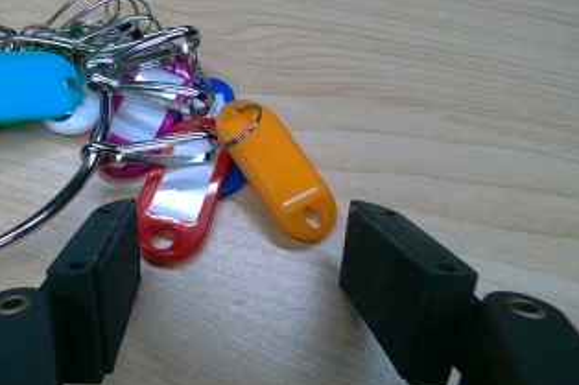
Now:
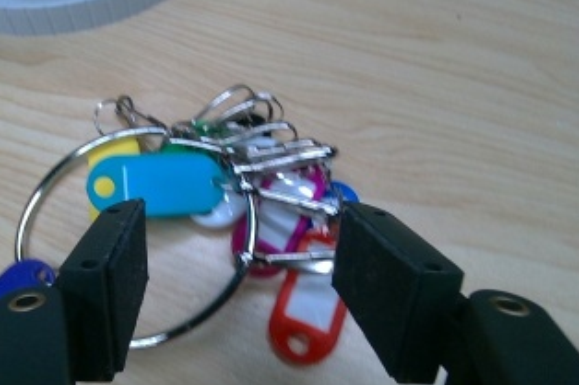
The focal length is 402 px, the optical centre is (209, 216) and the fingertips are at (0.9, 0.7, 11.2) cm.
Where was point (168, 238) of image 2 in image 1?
[24, 152]
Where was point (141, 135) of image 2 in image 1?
out of view
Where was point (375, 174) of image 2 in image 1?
[255, 71]
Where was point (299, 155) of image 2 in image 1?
[158, 43]
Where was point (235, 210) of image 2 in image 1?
[93, 114]
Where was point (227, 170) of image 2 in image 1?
[81, 68]
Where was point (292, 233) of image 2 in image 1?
[157, 128]
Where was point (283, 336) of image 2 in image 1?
[146, 235]
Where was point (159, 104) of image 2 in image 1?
[21, 22]
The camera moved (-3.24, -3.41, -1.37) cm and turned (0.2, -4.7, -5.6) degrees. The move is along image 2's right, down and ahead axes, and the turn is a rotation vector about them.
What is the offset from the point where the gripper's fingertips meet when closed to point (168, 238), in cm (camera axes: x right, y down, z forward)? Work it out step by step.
In image 1: (24, 152)
Lens distortion: small
With the camera's turn undone = (24, 152) rotated by (-0.2, 4.7, 5.6) degrees = (69, 140)
Parallax in x = 69 - 168 = -99 px
Pixels from centre = 69 - 209 = -140 px
Depth = (focal length · move right - pixels from centre · move ahead) / parallax = (402 · (-3.24) - (-140) · (-1.37)) / (-99) = (-1302.48 - 191.8) / (-99) = -1494.28 / (-99) = 15.1 cm
Right of the camera = (x - centre x) · depth / focal length = (168 - 209) · 15.1 / 402 = -1.5 cm
Down from the camera = (y - centre y) · depth / focal length = (238 - 216) · 15.1 / 402 = 0.8 cm
Offset = (right, down, depth) - fingertips = (-1.5, 0.8, 15.1) - (0.9, 0.7, 11.2) = (-2.4, 0.1, 3.9) cm
Would closing now pinch that exact spot? no
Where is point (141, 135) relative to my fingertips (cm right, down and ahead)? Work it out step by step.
In image 1: out of view, so can't triangulate
Depth by eye ≈ 16.6 cm
Right of the camera = (x - centre x) · depth / focal length = (141 - 209) · 16.6 / 402 = -2.8 cm
Down from the camera = (y - centre y) · depth / focal length = (135 - 216) · 16.6 / 402 = -3.3 cm
Offset = (right, down, depth) - fingertips = (-2.8, -3.3, 16.6) - (0.9, 0.7, 11.2) = (-3.7, -4.0, 5.4) cm
Would closing now pinch that exact spot? no
